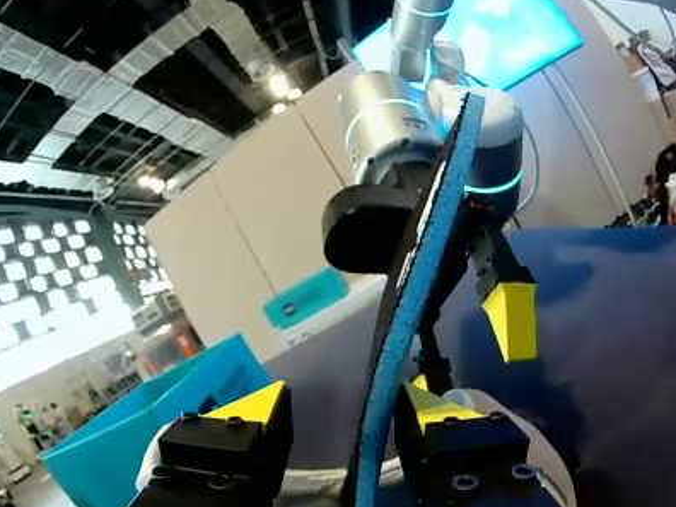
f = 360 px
1. Distance of pixel (171, 46) from the lens?
(A) 16 ft
(B) 11 ft
(C) 8 ft
A
2. Does pixel (574, 195) lie beyond 10 ft of the camera?
(A) No
(B) Yes
A
3. what depth is pixel (190, 55) at
(A) 62 ft
(B) 10 ft
(C) 34 ft
(D) 18 ft
D
4. In this picture, how far from the camera is pixel (654, 205)?
(A) 6 ft
(B) 3 ft
A
5. how about pixel (294, 412), is it farther than 3 ft from the camera
(A) No
(B) Yes
A
